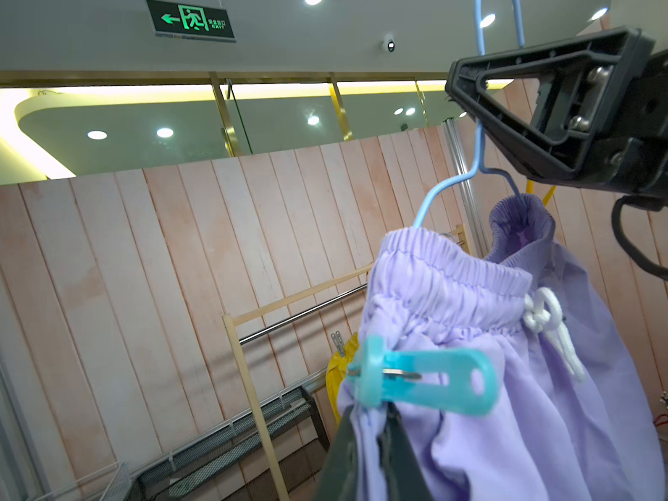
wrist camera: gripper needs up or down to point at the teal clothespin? up
